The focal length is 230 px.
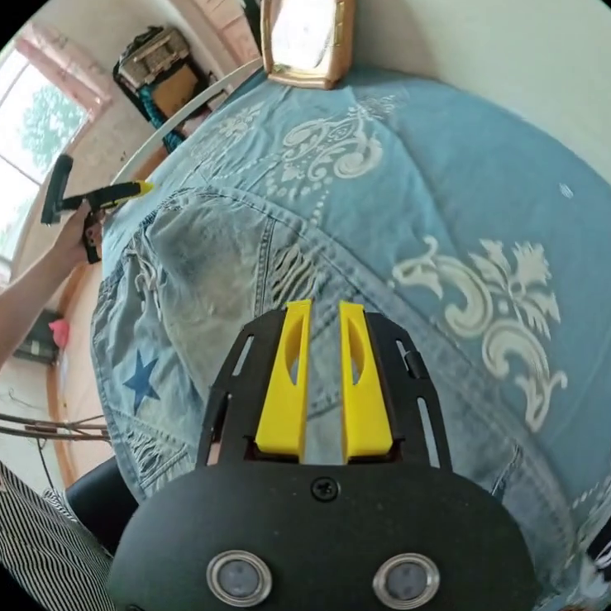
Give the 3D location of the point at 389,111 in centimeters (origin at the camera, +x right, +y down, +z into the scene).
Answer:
(16.3, -40.3, 36.1)

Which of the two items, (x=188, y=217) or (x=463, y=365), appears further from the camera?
(x=188, y=217)

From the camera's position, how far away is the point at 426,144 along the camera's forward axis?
0.307 m

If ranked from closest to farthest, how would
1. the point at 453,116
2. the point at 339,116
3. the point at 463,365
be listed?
the point at 463,365, the point at 453,116, the point at 339,116

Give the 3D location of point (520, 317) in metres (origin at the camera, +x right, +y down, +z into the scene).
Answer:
(0.248, 0.012, 0.196)

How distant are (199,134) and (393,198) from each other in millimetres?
784

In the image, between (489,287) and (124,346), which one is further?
(124,346)

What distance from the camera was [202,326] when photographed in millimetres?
321

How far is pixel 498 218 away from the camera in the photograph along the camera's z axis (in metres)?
0.233

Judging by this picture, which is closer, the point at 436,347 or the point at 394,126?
the point at 436,347

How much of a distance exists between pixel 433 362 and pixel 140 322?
52.9cm

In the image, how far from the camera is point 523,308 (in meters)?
0.196

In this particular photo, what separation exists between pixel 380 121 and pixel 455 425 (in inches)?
20.48

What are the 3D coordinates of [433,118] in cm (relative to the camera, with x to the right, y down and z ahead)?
(23.5, -36.2, 31.6)

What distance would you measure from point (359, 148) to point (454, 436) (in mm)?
463

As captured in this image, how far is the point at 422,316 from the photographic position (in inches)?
9.71

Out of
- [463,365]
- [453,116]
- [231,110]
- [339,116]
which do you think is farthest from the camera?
[231,110]

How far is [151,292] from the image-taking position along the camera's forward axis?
0.431 meters

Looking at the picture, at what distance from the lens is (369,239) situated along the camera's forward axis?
11.87 inches

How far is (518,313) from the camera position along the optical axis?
7.79 inches

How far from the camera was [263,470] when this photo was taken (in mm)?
48

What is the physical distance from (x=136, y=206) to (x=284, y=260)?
0.728 metres

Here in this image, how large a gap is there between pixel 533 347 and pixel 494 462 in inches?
5.48
